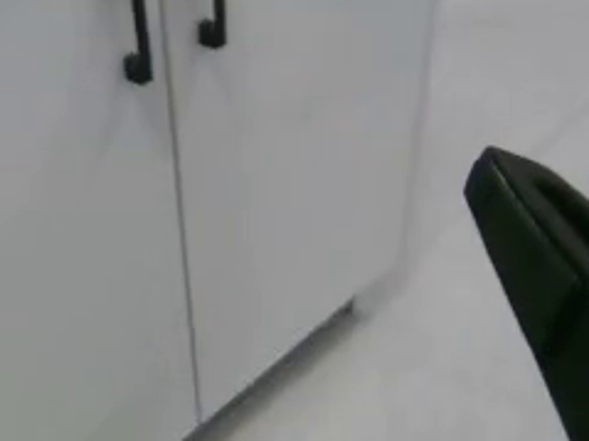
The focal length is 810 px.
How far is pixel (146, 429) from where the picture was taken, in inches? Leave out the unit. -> 33.6
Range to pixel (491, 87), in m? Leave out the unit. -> 1.747
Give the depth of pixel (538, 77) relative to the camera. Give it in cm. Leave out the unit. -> 177.9
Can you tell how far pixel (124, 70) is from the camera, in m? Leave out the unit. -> 0.621
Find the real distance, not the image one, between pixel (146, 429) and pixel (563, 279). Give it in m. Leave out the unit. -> 0.790
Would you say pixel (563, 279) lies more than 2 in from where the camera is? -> yes
